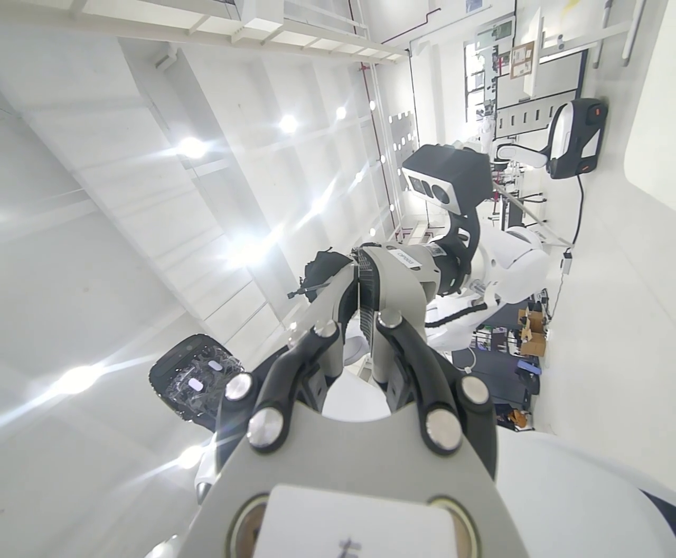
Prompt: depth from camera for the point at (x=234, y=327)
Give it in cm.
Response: 379.5cm.

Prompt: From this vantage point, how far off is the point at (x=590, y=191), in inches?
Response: 87.3in.

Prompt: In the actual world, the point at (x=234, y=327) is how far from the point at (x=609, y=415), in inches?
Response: 173.0in.

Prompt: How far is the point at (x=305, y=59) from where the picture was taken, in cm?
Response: 494.3cm.

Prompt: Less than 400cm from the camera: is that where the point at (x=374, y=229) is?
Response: No.

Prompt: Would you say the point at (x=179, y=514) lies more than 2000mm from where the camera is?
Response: Yes.

